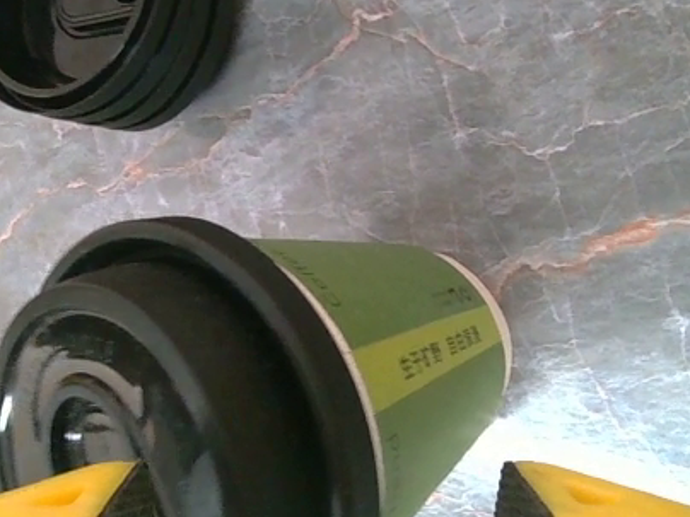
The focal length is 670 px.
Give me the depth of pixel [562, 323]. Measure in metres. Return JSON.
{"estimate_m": 0.189}
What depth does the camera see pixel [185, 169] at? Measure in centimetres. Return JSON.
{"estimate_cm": 26.7}
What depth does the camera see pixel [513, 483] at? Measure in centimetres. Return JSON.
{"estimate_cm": 8.9}
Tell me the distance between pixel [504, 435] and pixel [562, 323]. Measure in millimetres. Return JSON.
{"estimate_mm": 39}
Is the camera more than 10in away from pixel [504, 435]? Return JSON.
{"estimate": false}
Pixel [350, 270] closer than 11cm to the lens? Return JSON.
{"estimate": false}
